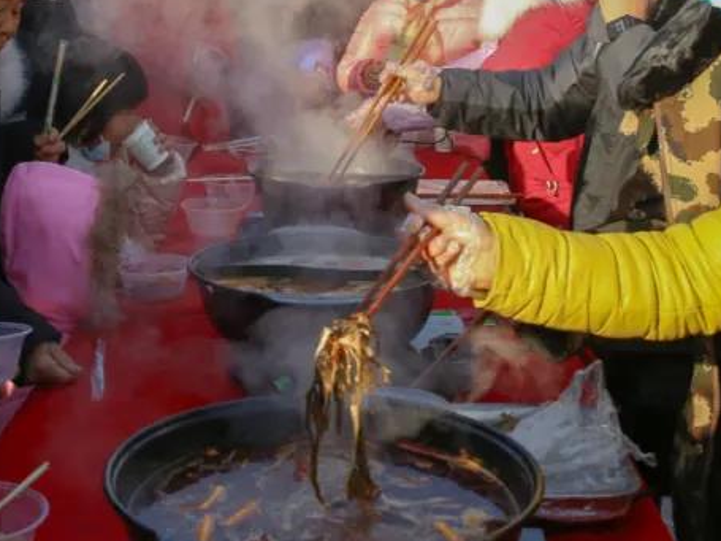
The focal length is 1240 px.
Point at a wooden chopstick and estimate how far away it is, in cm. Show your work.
Location: (384, 97)
Edges: (331, 180), (436, 10)
Span in pixels = sqrt((436 - 331)**2 + (180 - 10)**2) = 200 px
Real span ~ 35.9 cm
Depth = focal length * real span / span in pixels = 1240 * 35.9 / 200 = 222.6 cm
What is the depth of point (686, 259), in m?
1.319
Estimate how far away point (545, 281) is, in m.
1.296
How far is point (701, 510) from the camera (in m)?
1.596
